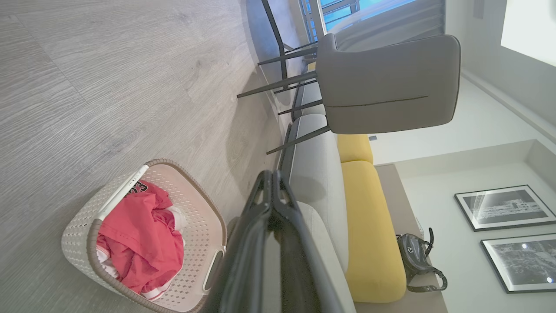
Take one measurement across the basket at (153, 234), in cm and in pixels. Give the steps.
Physical size ≈ 29.8 cm
Endpoints: (94, 195), (210, 272)
Apparent size = √((210 - 94)² + (272 - 195)²) = 139 px
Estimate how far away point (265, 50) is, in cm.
162.1
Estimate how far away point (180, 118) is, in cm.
69.2
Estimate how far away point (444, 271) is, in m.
1.645
